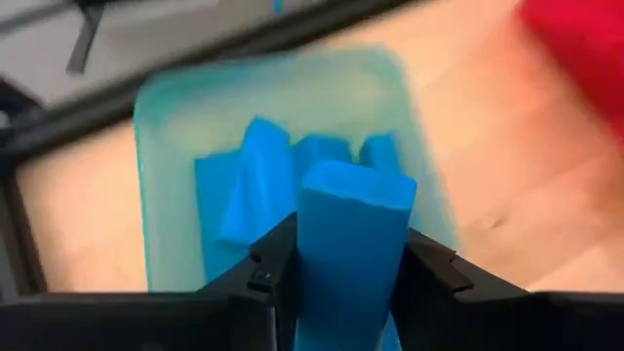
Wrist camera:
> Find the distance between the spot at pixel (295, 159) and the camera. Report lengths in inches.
about 7.0 in
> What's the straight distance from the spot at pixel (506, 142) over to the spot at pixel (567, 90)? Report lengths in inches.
about 2.6 in
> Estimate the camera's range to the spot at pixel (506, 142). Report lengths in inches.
about 8.5 in
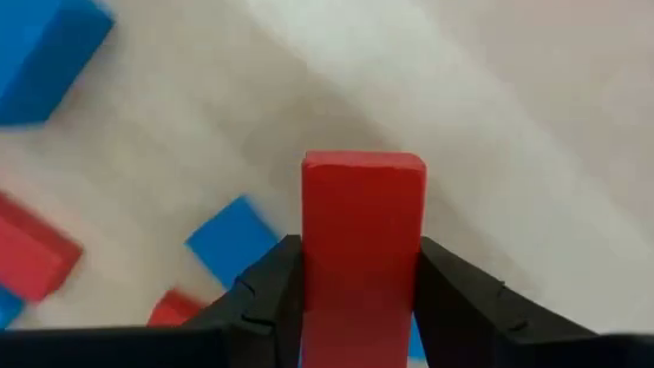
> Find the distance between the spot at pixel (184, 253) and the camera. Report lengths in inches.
about 7.1 in
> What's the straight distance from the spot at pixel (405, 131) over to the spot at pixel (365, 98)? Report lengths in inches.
about 0.9 in
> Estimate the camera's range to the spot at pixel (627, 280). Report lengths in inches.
about 6.6 in
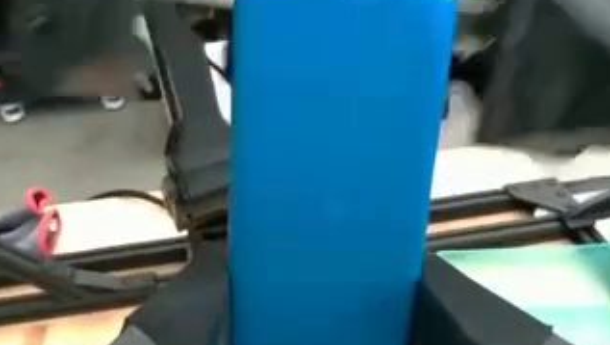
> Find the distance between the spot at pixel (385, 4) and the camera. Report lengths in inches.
about 3.1 in
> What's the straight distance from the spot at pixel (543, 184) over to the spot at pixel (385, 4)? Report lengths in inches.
about 26.5 in
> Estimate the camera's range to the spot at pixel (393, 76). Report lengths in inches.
about 3.2 in
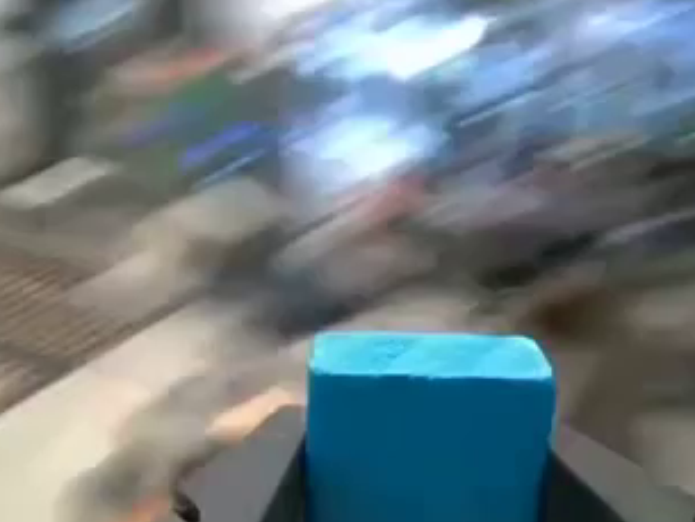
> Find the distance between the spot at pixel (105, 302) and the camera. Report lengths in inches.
about 118.9 in
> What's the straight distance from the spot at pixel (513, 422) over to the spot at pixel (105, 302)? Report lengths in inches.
about 122.2 in
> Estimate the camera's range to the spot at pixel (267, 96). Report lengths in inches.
about 113.5 in
